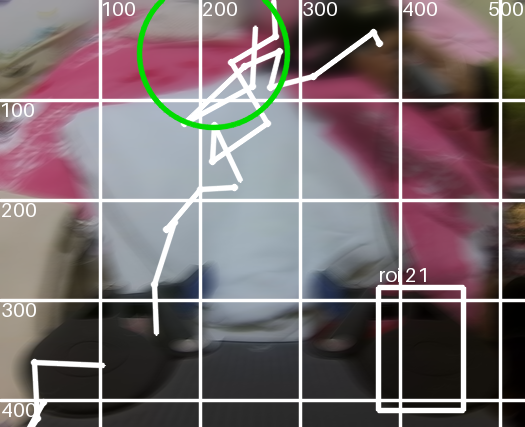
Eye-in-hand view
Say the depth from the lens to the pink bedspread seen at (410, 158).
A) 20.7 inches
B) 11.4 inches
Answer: B)
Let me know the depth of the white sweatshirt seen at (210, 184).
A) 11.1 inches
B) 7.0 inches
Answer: B)
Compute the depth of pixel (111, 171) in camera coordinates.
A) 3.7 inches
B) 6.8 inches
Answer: B)
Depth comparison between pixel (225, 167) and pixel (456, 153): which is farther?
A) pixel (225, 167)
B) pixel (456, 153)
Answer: B)
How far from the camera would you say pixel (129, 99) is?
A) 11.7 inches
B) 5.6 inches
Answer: A)
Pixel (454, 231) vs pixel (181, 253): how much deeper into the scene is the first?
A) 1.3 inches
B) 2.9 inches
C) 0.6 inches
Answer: B)
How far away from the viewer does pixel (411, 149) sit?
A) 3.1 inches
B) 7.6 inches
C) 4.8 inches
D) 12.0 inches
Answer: D)
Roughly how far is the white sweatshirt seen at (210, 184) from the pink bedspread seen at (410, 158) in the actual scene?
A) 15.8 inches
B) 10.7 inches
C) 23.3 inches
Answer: B)
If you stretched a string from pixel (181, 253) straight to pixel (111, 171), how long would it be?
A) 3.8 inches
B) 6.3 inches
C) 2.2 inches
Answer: A)
